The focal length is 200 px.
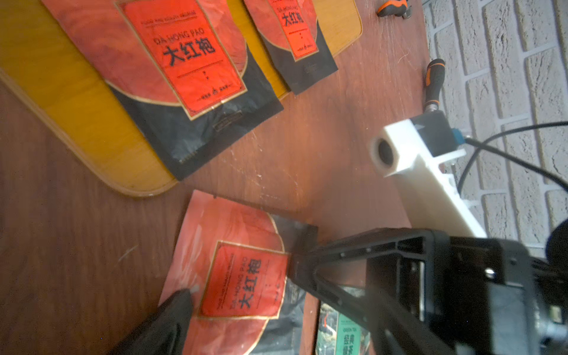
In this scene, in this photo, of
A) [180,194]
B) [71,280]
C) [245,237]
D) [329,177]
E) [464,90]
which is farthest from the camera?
[464,90]

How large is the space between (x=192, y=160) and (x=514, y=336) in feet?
0.550

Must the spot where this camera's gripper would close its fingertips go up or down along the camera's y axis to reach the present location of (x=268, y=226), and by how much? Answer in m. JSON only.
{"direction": "up", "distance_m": 0.022}

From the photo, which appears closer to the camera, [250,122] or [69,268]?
[69,268]

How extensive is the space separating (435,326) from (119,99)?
0.610ft

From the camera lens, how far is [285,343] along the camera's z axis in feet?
0.443

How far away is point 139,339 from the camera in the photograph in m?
0.061

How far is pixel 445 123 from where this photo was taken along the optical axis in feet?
0.478

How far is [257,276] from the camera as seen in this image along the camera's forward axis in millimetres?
127

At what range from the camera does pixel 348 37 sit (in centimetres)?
22.8

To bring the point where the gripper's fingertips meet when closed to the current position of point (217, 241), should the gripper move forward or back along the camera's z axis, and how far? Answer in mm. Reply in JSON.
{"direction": "forward", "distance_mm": 19}

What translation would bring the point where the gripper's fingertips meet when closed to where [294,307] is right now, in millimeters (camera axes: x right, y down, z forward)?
(10, 33, 47)

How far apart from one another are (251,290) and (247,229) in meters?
0.034

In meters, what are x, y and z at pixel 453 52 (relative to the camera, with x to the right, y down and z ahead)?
(0.444, -0.313, 0.509)

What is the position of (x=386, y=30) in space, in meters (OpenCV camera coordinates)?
(0.176, -0.236, 0.328)

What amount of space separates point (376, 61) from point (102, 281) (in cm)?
36.0

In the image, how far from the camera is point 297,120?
0.552 feet

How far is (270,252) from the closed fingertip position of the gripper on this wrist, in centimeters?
4.2

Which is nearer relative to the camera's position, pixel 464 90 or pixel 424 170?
pixel 424 170

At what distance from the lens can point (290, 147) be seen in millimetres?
159

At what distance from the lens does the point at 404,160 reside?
0.465ft

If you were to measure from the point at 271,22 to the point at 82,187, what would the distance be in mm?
142

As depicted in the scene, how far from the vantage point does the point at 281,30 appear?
144 mm

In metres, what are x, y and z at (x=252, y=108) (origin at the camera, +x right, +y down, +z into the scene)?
(-0.017, -0.041, 0.119)

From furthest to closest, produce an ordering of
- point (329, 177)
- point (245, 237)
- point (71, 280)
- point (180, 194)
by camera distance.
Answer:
point (329, 177)
point (245, 237)
point (180, 194)
point (71, 280)

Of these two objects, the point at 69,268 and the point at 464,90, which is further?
the point at 464,90

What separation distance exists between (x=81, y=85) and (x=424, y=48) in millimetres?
633
